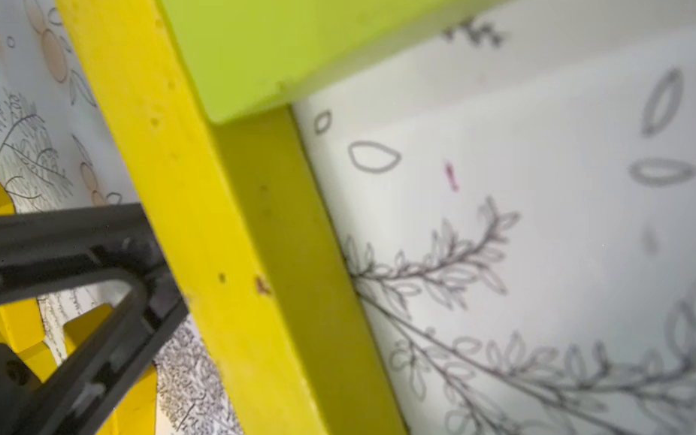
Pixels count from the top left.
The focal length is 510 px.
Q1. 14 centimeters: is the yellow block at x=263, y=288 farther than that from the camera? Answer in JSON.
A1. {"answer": false}

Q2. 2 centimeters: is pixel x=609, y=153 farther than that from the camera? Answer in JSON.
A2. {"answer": true}

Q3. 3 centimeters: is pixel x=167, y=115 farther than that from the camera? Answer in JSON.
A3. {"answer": true}

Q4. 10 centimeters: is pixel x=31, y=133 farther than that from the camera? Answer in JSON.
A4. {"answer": true}

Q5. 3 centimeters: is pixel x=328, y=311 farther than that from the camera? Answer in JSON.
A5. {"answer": true}

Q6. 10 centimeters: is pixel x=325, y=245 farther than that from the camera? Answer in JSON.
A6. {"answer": false}

